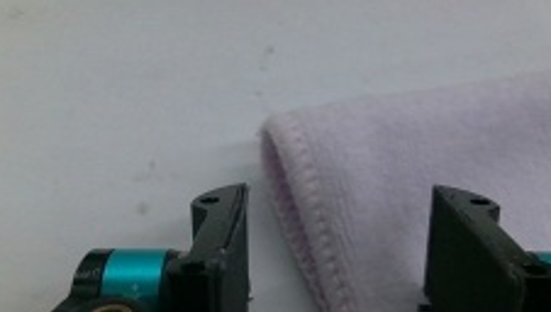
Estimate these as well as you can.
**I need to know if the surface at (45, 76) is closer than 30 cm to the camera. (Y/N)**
Y.

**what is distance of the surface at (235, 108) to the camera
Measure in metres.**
I'd say 0.141 m.

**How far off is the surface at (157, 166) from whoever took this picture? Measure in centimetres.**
Looks like 12.6 cm.

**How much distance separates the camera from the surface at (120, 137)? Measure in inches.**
It's roughly 5.1 in from the lens.

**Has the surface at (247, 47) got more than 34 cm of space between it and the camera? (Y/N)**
N.

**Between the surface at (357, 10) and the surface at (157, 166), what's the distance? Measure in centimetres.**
It's about 8.7 cm.

